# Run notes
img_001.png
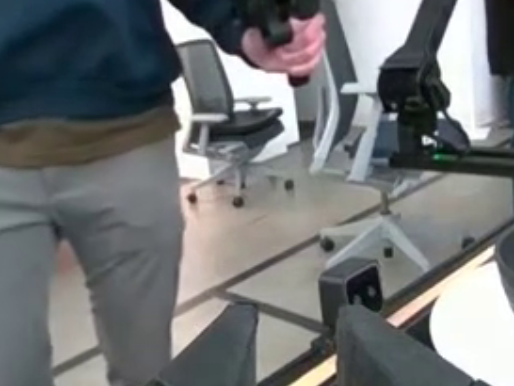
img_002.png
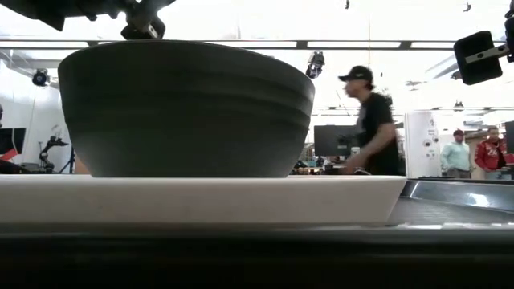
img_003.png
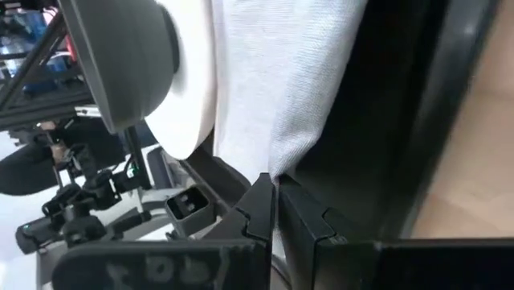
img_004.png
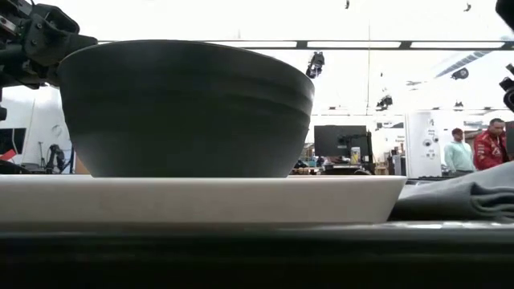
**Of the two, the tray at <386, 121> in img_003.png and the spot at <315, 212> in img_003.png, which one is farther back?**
the tray at <386, 121> in img_003.png

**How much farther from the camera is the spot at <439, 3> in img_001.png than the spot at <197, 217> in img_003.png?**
57.2 centimeters

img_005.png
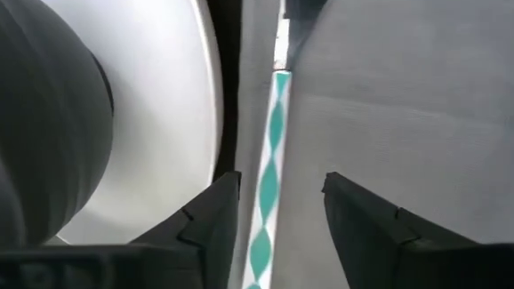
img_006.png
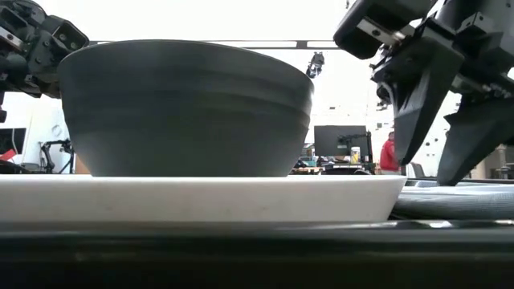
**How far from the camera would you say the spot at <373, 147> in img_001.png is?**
roughly 232.0 centimeters

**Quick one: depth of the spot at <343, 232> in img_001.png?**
roughly 274.4 centimeters

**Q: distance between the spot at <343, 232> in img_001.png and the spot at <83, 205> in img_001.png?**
roughly 207.4 centimeters

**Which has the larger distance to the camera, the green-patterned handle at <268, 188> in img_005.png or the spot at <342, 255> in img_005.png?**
the green-patterned handle at <268, 188> in img_005.png

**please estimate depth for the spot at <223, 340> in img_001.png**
roughly 8.7 centimeters

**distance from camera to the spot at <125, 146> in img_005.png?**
roughly 18.8 centimeters

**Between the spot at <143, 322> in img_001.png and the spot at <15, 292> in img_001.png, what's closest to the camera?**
the spot at <15, 292> in img_001.png

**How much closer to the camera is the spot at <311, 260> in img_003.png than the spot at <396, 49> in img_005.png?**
3.9 centimeters

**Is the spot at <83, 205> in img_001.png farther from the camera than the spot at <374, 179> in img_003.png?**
yes

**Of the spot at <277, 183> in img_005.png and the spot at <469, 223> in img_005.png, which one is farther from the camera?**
the spot at <277, 183> in img_005.png

